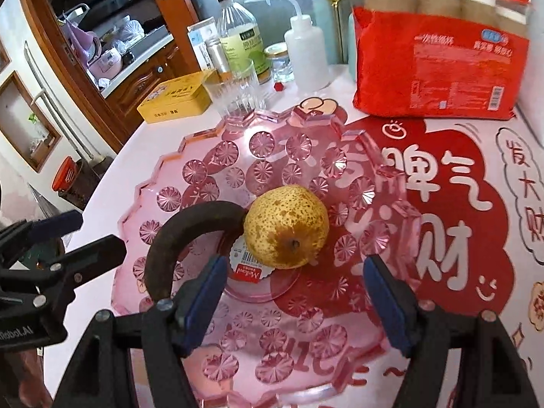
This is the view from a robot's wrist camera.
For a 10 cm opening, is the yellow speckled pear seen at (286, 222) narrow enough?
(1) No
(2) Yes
(2) Yes
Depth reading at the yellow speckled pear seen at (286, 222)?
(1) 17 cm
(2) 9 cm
(1) 17 cm
